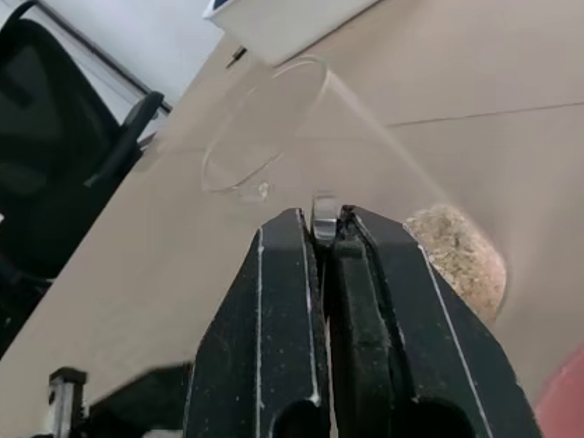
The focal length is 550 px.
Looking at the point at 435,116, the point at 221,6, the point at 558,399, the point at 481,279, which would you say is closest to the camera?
the point at 558,399

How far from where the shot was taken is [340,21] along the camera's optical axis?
1.635ft

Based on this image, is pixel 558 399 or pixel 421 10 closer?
pixel 558 399

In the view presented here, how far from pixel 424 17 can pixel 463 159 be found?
17.1 cm

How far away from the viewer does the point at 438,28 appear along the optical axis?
391 millimetres

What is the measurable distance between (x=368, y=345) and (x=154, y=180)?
2.035 ft

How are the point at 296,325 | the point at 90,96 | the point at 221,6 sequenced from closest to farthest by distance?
the point at 296,325, the point at 221,6, the point at 90,96

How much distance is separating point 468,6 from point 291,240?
35.6cm

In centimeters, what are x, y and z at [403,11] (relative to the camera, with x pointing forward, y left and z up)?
(44.6, -9.1, 17.0)

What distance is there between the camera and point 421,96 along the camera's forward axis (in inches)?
14.11

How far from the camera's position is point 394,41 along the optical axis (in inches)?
16.85

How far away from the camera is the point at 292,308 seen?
0.066 m

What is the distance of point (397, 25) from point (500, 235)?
0.249 m

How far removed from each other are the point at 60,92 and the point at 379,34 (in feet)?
2.960

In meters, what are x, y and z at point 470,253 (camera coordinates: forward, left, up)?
(0.235, -0.074, -0.014)

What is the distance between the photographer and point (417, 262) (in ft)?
0.243

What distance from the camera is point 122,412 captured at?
0.193m

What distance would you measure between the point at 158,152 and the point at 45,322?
0.813 ft

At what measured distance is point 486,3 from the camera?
36.3 centimetres

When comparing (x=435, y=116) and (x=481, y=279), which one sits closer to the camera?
(x=481, y=279)

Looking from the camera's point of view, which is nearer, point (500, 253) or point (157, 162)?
point (500, 253)

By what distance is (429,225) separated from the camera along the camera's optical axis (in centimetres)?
24.2

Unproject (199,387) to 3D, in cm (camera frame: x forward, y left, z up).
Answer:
(6.2, 1.0, -1.9)
